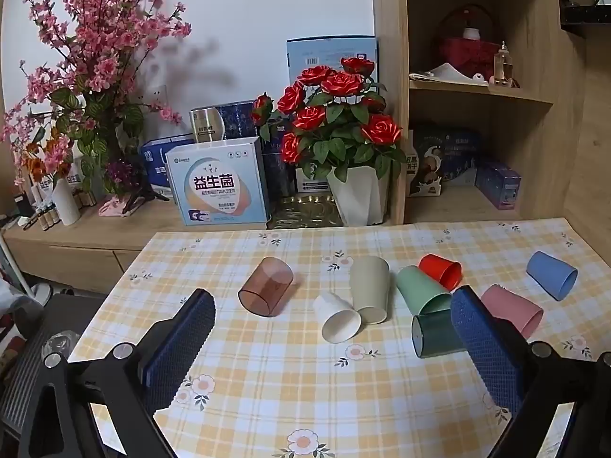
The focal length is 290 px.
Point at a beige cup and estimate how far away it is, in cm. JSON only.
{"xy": [368, 278], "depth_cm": 48.2}
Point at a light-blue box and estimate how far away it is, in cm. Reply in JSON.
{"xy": [218, 180], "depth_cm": 77.5}
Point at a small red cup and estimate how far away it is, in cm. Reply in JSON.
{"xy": [447, 272], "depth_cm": 52.7}
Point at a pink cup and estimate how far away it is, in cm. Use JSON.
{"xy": [508, 306], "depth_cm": 39.1}
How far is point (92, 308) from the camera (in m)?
0.632
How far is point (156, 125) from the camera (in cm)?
99.2
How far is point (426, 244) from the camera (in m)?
0.659
